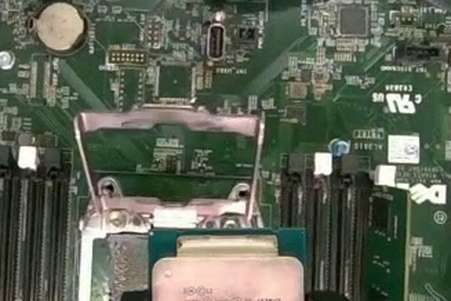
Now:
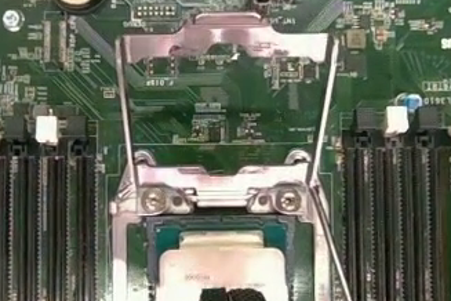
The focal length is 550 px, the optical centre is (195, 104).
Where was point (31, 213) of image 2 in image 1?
[12, 225]
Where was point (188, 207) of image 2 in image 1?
[145, 227]
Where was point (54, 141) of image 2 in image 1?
[33, 168]
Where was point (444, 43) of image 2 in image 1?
[375, 97]
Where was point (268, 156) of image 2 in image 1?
[217, 187]
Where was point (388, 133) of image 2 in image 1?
[315, 175]
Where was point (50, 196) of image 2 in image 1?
[29, 212]
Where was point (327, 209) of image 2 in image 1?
hidden
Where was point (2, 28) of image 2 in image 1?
out of view
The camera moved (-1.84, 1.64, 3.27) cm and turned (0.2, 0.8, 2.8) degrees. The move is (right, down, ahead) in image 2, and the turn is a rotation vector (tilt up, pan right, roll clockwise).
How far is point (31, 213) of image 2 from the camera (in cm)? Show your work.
In image 1: (12, 225)
Lens distortion: small
Without the rotation = (12, 225) rotated by (-0.2, -0.8, -2.8) degrees = (10, 237)
Disparity in y = 237 - 213 = 24 px
Pixels from centre = 237 - 104 = 133 px
Depth = (focal length * move down - pixels from centre * move ahead) / disparity = (550 * 1.64 - 133 * 3.27) / 24 = (902 - 434.91) / 24 = 467.09 / 24 = 19.5 cm
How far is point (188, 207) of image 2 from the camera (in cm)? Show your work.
In image 1: (145, 227)
Lens distortion: small
Without the rotation = (145, 227) rotated by (-0.2, -0.8, -2.8) degrees = (143, 232)
Disparity in x = 143 - 188 = -45 px
Pixels from centre = 143 - 195 = -52 px
Depth = (focal length * move right - pixels from centre * move ahead) / disparity = (550 * (-1.84) - (-52) * 3.27) / (-45) = (-1012 - (-170.04)) / (-45) = -841.96 / (-45) = 18.7 cm
